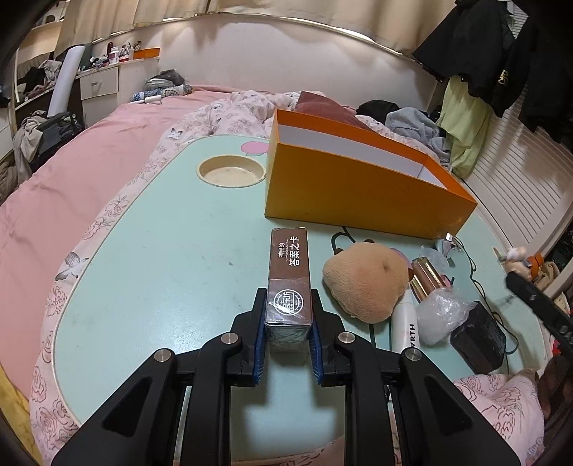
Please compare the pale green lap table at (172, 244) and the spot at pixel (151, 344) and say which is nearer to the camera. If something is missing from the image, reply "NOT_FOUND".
the spot at pixel (151, 344)
